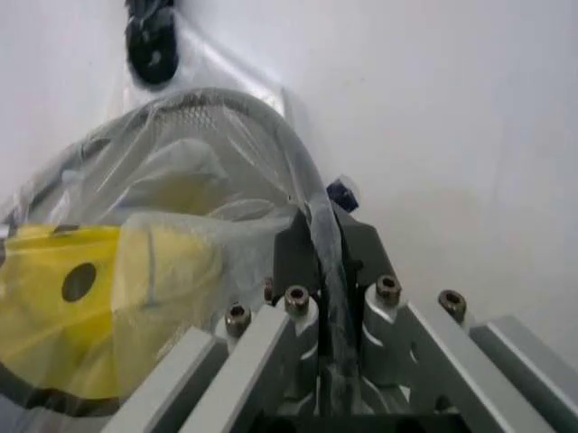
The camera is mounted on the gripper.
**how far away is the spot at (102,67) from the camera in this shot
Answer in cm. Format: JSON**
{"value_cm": 40.5}

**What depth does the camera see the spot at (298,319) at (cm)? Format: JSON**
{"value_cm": 8.6}

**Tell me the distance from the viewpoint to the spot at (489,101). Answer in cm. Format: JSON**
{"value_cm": 31.1}

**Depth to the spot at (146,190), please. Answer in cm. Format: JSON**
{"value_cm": 17.0}

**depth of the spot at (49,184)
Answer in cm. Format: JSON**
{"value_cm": 16.5}

